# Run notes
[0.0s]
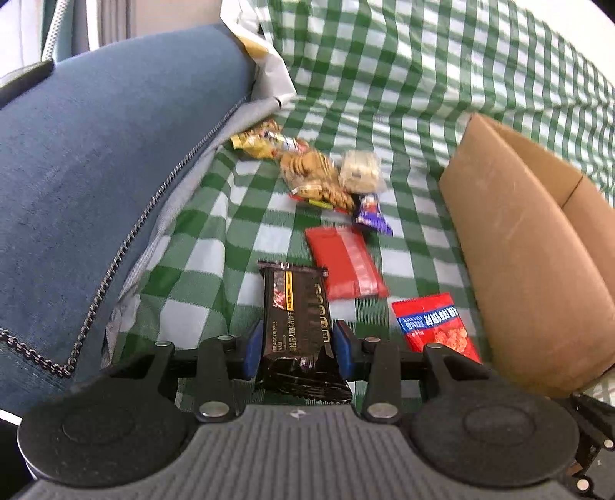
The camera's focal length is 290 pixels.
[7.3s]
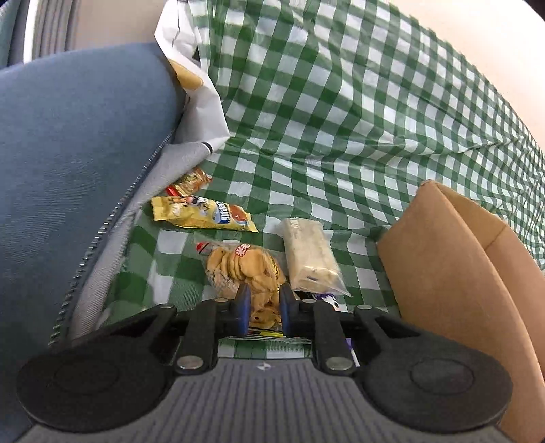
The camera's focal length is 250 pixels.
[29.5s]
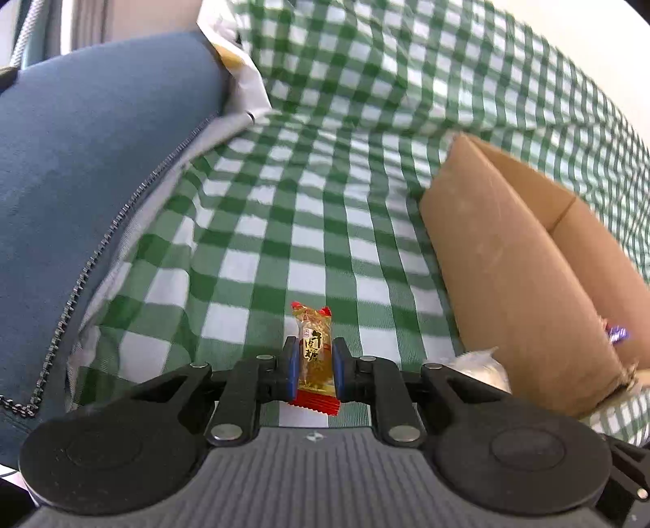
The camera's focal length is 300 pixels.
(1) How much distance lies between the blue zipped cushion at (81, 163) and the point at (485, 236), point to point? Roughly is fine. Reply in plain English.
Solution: Around 33 centimetres.
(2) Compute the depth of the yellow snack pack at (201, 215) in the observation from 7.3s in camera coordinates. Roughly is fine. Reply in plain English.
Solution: 25 centimetres or so.
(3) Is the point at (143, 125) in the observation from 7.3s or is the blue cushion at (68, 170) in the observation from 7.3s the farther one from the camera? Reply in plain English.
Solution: The point at (143, 125) in the observation from 7.3s is the farther one.
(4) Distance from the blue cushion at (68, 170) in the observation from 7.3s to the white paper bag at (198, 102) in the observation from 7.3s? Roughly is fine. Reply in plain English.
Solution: I get 23 centimetres.
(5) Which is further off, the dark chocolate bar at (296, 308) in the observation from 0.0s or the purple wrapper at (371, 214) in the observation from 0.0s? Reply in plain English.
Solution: The purple wrapper, I'd say.
